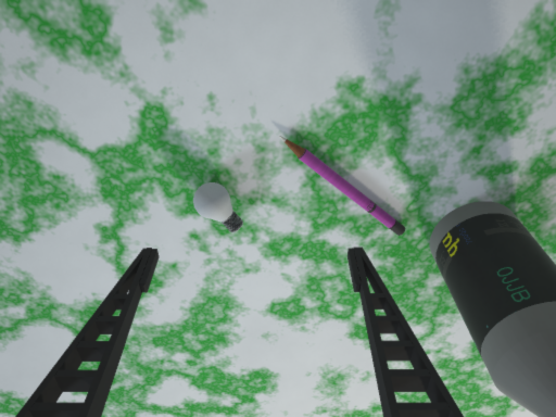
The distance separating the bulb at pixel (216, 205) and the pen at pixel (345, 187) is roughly 86 mm.
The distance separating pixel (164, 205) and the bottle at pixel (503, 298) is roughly 220 mm.
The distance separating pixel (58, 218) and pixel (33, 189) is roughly 26 mm.
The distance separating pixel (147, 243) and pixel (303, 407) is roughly 249 mm.
